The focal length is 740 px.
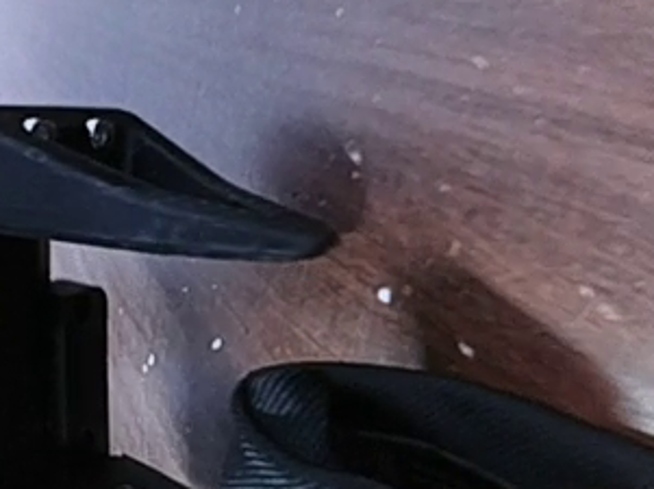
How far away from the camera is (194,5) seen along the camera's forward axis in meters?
0.20

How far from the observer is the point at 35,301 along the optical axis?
7.08 inches

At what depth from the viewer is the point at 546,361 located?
0.341ft

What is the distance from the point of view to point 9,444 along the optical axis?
0.17 metres

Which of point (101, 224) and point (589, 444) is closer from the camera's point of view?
point (589, 444)

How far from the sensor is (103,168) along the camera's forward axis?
0.432 feet

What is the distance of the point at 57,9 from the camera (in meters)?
0.35

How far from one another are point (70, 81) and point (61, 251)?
78 mm

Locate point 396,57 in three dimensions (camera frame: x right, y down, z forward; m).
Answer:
(0.013, -0.034, 0.130)

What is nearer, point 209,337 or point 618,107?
point 618,107

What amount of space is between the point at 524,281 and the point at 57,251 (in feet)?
0.83

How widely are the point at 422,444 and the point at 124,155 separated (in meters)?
0.10

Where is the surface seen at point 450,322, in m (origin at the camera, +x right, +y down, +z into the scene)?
(0.020, 0.013, 0.120)

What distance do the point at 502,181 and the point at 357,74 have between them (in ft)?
0.14

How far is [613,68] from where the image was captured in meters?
0.09

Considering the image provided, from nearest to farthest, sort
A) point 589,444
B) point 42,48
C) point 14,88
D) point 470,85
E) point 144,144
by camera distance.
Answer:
point 589,444, point 470,85, point 144,144, point 42,48, point 14,88

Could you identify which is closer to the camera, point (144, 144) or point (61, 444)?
point (144, 144)

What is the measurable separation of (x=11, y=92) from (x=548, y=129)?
0.43 meters

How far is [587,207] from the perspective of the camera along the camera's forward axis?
9.8 centimetres

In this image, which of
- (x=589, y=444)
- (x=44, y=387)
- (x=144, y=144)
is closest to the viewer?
(x=589, y=444)

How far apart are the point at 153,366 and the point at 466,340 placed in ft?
0.47

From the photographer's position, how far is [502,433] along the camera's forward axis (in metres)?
0.10

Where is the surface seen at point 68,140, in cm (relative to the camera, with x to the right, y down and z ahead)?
(-5.8, -2.3, 15.7)
